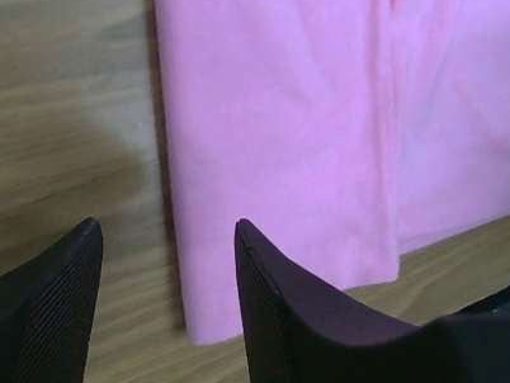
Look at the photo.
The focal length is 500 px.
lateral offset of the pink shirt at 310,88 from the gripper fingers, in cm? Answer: Just about 5.6 cm to the right.
